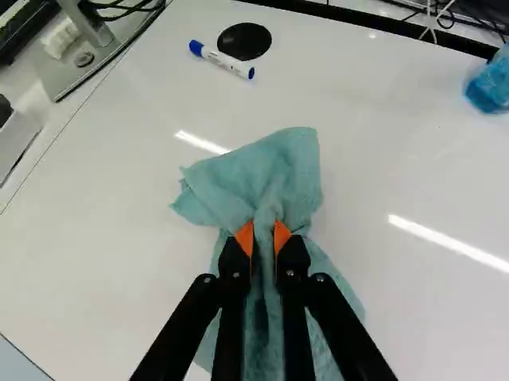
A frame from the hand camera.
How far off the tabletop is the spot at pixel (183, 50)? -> It's 0.0 inches up.
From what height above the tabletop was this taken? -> It's 8.5 inches up.
